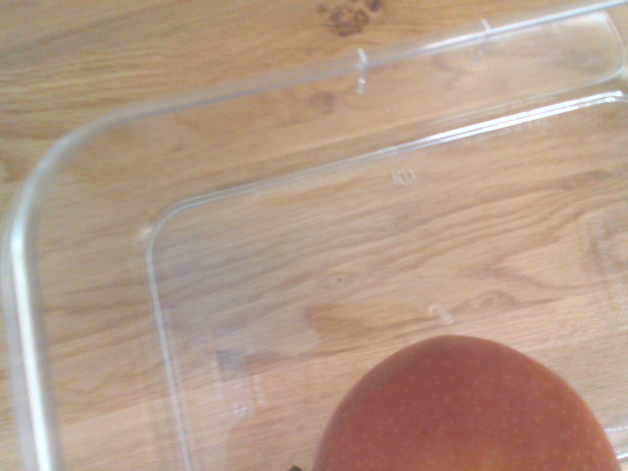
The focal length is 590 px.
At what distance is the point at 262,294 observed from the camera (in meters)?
0.258

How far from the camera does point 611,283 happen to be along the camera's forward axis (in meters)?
0.264

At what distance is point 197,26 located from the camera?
10.65 inches

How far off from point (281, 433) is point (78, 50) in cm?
18.9

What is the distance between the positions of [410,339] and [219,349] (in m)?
0.083

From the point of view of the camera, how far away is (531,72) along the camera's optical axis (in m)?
0.274

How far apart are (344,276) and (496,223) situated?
7.1cm

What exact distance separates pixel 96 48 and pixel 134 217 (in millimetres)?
78

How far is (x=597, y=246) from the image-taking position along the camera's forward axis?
26.5 cm

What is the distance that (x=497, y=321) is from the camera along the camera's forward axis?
260 millimetres

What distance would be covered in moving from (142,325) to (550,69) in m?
0.215

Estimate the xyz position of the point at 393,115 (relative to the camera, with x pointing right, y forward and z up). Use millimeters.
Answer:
(36, 270, 52)

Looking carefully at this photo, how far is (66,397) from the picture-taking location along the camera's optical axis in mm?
249

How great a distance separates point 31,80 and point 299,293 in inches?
5.93

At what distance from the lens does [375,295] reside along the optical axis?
0.851 ft

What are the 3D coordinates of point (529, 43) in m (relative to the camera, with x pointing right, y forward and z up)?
(0.098, 0.276, 0.086)

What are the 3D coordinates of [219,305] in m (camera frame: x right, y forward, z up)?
(-0.041, 0.256, -0.033)

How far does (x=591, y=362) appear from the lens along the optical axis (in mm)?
260
